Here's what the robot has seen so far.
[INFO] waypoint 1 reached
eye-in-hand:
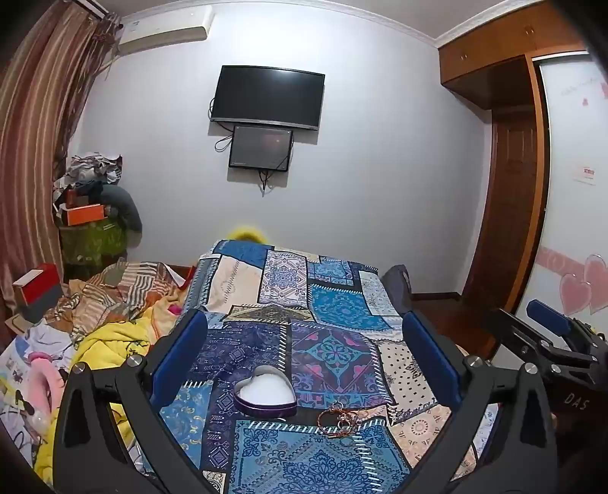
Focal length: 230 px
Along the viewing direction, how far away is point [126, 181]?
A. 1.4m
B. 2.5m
A
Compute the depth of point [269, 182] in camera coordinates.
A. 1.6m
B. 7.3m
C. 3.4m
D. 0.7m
A
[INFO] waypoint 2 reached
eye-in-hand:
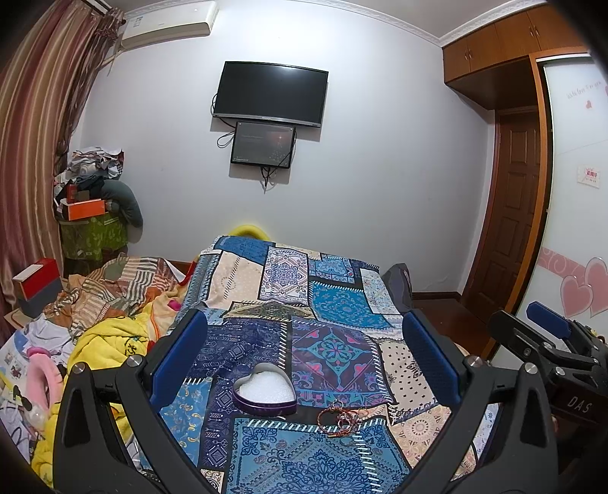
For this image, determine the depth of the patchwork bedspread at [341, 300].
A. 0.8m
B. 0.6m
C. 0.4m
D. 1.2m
A
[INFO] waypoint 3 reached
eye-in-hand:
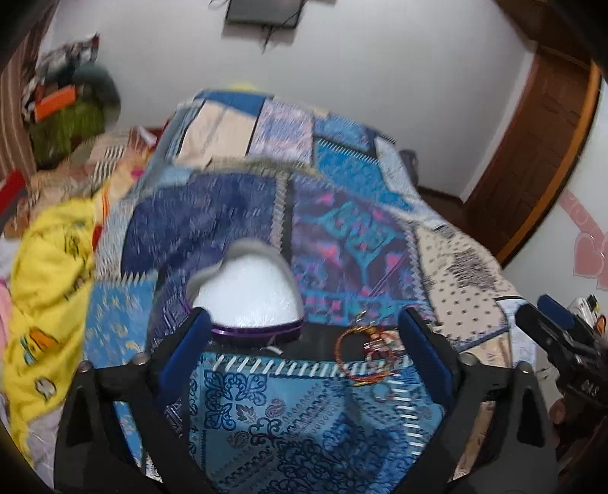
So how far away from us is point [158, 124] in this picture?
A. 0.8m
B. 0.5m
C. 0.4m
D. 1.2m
D
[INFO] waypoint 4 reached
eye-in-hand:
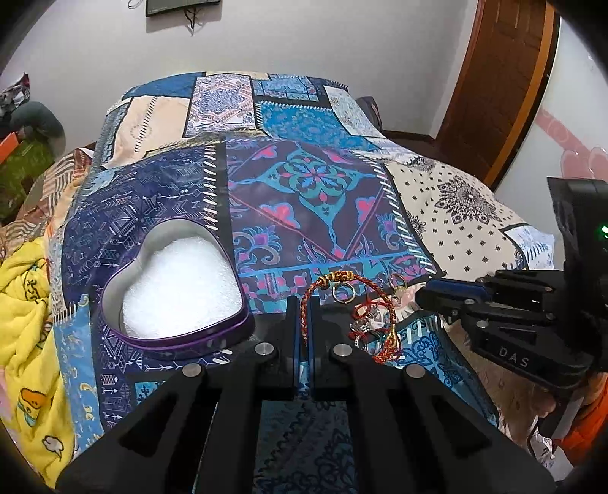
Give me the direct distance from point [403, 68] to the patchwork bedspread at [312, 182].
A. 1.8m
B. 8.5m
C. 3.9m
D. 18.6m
A
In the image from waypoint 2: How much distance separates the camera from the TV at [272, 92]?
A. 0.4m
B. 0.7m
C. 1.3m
C
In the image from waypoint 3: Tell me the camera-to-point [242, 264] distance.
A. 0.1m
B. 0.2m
B
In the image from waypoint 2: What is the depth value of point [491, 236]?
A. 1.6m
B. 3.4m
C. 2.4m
A
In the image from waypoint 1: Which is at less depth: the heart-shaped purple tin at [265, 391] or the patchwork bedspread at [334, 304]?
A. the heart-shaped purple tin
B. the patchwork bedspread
A
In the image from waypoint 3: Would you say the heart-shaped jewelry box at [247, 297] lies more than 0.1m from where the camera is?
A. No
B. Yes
B
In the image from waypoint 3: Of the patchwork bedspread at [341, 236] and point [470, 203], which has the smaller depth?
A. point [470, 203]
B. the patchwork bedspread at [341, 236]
B
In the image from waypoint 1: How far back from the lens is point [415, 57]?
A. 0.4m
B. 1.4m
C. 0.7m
B
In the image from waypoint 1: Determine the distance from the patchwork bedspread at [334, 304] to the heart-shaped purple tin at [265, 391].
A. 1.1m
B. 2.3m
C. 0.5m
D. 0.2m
C
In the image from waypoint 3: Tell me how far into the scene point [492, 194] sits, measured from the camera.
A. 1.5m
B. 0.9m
A
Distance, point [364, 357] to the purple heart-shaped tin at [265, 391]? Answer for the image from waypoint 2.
0.2m
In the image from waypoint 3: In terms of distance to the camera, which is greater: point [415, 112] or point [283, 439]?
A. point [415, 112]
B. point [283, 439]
A
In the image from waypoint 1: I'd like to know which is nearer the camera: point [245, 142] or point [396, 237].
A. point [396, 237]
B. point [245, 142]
B
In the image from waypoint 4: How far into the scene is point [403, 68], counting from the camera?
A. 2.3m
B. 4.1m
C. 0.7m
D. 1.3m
D
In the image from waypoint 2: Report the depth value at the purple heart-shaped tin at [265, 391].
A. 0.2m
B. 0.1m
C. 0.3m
C
